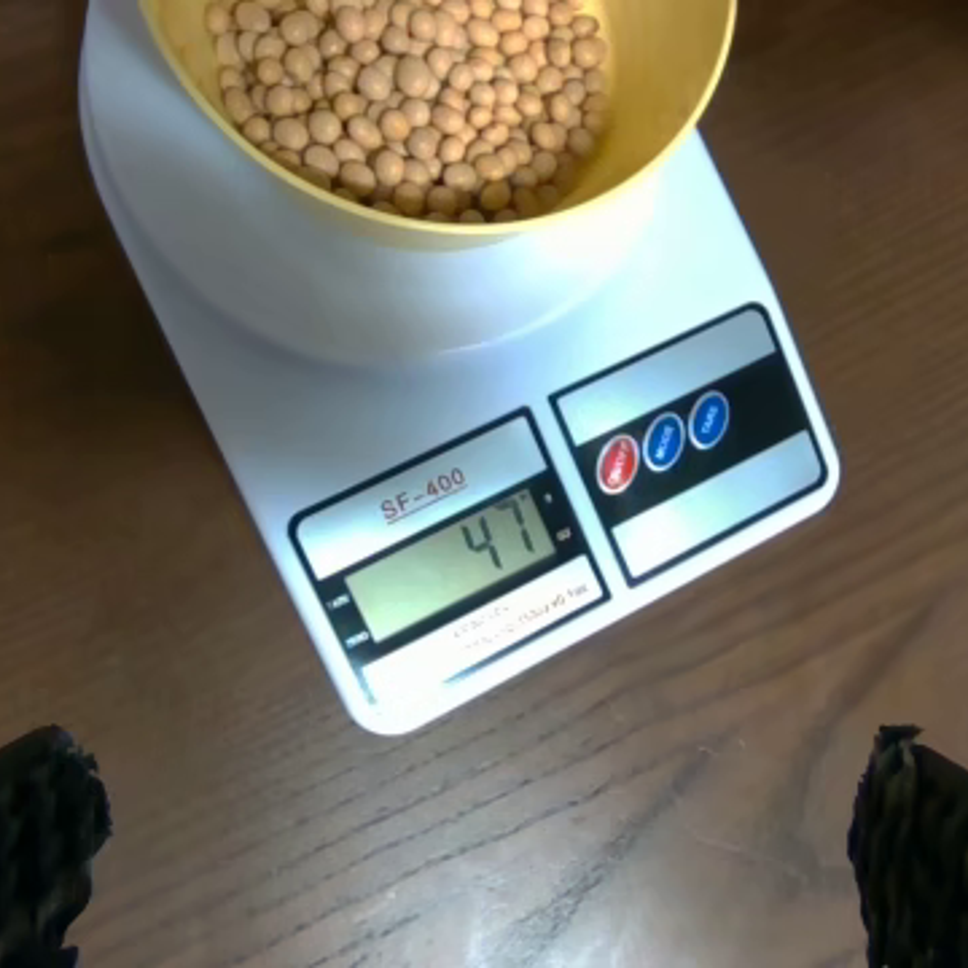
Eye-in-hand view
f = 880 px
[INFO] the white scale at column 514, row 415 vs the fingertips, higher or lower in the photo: higher
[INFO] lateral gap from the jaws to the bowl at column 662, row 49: 4 centimetres right
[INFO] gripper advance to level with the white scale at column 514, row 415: 14 centimetres
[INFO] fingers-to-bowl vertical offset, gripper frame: 7 centimetres up
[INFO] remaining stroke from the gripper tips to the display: 13 centimetres
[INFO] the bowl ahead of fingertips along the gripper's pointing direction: 15 centimetres
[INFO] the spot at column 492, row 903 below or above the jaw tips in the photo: below
